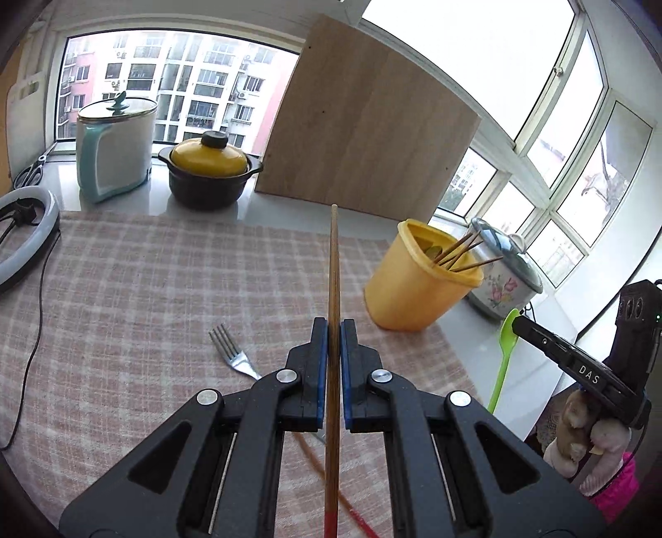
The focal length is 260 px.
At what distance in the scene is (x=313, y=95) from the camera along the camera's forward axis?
0.434 m

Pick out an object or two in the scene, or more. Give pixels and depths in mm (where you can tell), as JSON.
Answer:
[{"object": "brown chopstick", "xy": [333, 265]}, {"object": "checked cloth", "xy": [137, 290], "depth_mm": 247}, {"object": "teal-and-white appliance", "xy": [114, 153]}, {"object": "spoon", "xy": [505, 356], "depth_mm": 180}, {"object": "yellow lid", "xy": [209, 174], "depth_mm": 365}, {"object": "ring light", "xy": [34, 238]}]

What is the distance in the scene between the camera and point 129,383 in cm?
17.1

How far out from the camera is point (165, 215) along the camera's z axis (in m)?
0.359

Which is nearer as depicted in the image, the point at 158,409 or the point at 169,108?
the point at 158,409

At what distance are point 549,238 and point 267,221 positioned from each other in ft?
5.892

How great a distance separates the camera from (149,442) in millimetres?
42

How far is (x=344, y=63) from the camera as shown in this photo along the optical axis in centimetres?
40.4

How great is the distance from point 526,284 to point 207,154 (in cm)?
69.7

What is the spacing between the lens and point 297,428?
6.5cm

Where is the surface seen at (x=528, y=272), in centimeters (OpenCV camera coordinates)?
(47.8, 2.8, 48.6)

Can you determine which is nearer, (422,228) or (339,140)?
(422,228)

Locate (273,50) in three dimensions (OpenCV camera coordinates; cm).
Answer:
(-13.2, -47.5, 41.8)

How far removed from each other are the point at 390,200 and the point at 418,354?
0.444 m

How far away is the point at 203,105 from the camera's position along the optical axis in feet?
1.525

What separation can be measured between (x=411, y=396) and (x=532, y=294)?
0.616m

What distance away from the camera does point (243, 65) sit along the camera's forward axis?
1.402ft

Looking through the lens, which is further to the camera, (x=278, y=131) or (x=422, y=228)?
(x=278, y=131)
